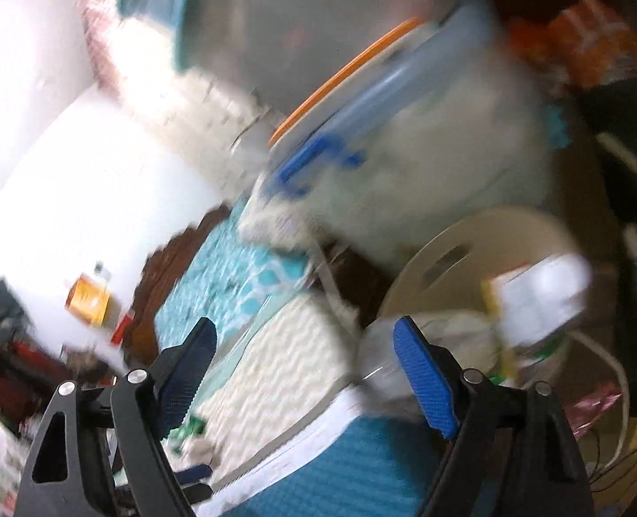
What's the distance to the spot at pixel 90,157 from the camera position, in millimetres? Tell me briefly.
Answer:
Close to 1822 millimeters.
Answer this for the image: the spot at pixel 406,414 closer to the camera than the spot at pixel 202,215?
Answer:
Yes
Which is further into the scene, the spot at pixel 439,111 or the spot at pixel 287,324? Tell me briefly.
Answer:
The spot at pixel 287,324 is the more distant one.
I'm checking: the spot at pixel 133,50 further than 530 millimeters from the camera?
Answer:
Yes
What's the distance from my viewpoint to the spot at pixel 104,264, in millimetres? Tell me briefly.
Answer:
I'd estimate 1880 millimeters.
